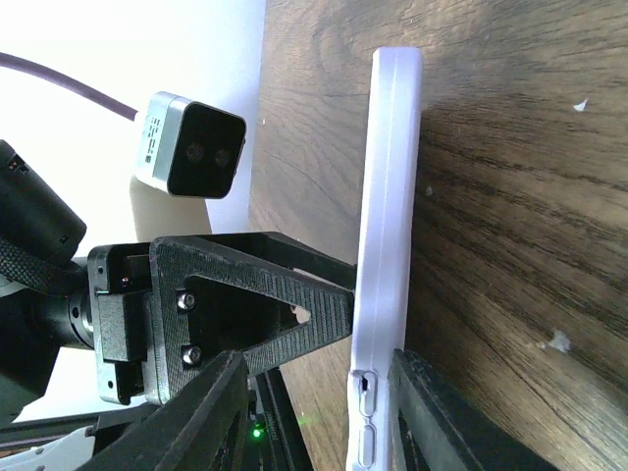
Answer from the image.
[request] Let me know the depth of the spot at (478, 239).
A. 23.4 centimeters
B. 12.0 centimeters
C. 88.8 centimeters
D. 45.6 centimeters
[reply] B
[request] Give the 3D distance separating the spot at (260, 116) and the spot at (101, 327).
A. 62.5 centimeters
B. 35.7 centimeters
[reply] B
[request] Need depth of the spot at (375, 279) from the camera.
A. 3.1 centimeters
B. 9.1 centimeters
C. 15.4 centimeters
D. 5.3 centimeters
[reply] B
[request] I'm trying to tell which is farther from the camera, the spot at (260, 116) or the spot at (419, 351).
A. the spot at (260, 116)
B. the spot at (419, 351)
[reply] A
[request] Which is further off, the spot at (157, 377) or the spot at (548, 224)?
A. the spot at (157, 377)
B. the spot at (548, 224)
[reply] A
